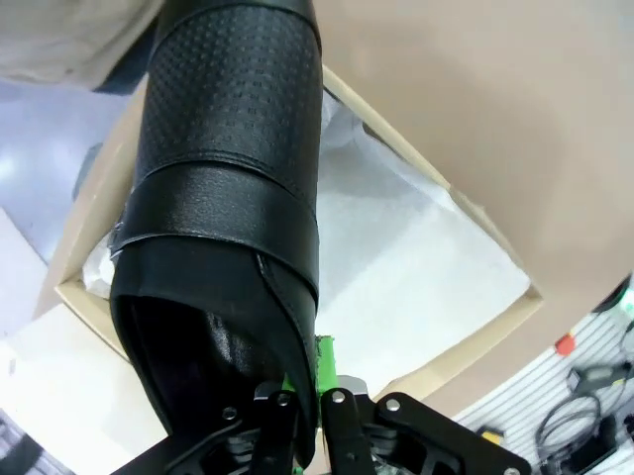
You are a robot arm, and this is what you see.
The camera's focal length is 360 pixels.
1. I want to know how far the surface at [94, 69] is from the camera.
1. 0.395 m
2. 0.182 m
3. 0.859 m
1
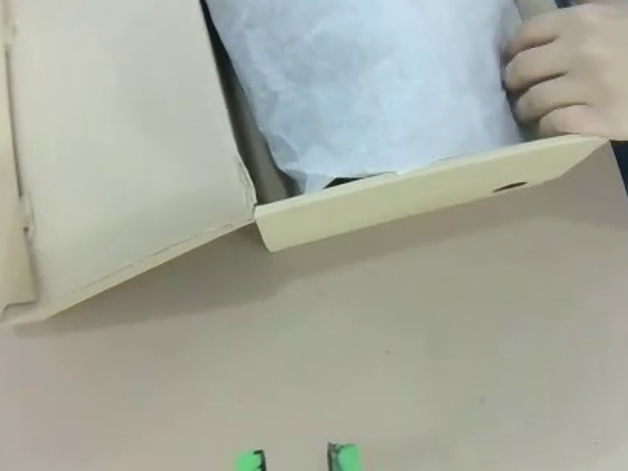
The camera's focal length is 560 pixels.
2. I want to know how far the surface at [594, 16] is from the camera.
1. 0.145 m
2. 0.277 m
2
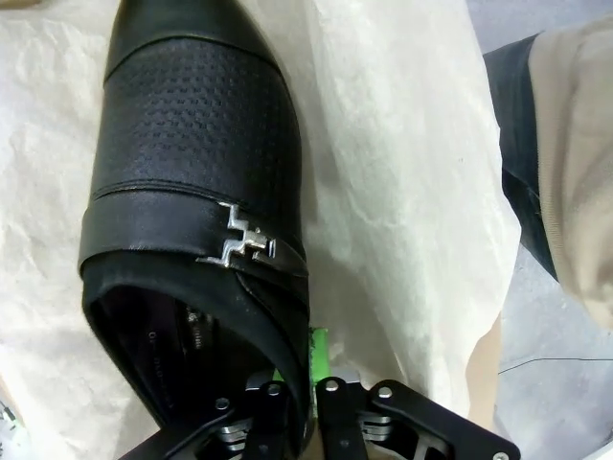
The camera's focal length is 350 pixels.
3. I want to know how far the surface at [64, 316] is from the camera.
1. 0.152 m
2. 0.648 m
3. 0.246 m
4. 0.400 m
1
